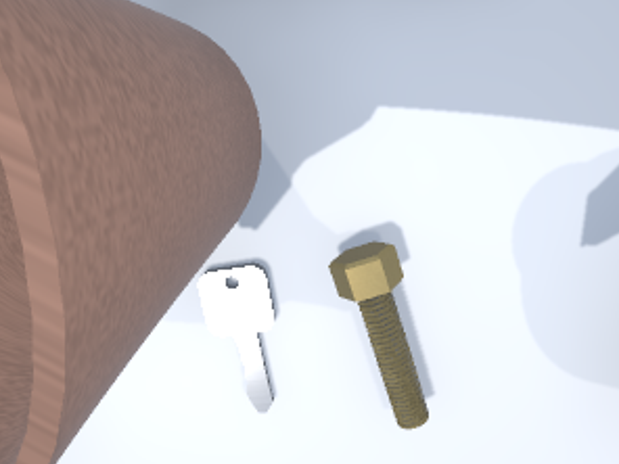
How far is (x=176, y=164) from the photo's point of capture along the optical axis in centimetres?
7.2

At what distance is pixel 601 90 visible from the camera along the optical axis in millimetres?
138

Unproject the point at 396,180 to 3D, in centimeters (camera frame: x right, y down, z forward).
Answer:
(2.3, -1.4, 14.8)

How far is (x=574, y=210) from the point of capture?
0.15m

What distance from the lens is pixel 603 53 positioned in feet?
0.45

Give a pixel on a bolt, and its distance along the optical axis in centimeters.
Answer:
(371, 285), 13.9 centimeters

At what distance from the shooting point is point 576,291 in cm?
15.2

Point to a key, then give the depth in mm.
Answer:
(241,320), 156 mm

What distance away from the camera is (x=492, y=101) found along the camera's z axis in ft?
0.46

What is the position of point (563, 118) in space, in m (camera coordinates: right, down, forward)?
(0.069, -0.032, 0.141)

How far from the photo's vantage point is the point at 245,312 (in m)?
0.15

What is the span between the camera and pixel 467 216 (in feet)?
0.49
